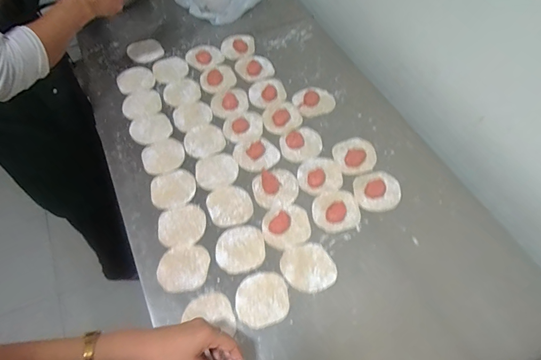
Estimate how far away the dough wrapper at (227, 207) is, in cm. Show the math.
Opposite edges: (206, 206), (253, 206)
Real size ≈ 8.9 cm
Apparent size = 253 − 206 = 47 px
Focal length ≈ 350 px
Distance from the camera = focal length × real size ÷ apparent size = 350 × 8.9 ÷ 47 = 66.3 cm
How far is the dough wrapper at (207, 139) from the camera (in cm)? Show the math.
Opposite edges: (184, 148), (223, 135)
Real size ≈ 8.7 cm
Apparent size = √((223 − 184)² + (148 − 135)²) = 41 px
Distance from the camera = focal length × real size ÷ apparent size = 350 × 8.7 ÷ 41 = 74.3 cm
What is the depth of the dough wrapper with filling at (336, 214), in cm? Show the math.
Opposite edges: (311, 212), (360, 212)
Real size ≈ 8.8 cm
Apparent size = 360 − 311 = 49 px
Distance from the camera = focal length × real size ÷ apparent size = 350 × 8.8 ÷ 49 = 62.9 cm
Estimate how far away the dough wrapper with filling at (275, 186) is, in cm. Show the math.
Opposite edges: (251, 188), (299, 188)
Real size ≈ 9.0 cm
Apparent size = 299 − 251 = 48 px
Distance from the camera = focal length × real size ÷ apparent size = 350 × 9.0 ÷ 48 = 65.6 cm
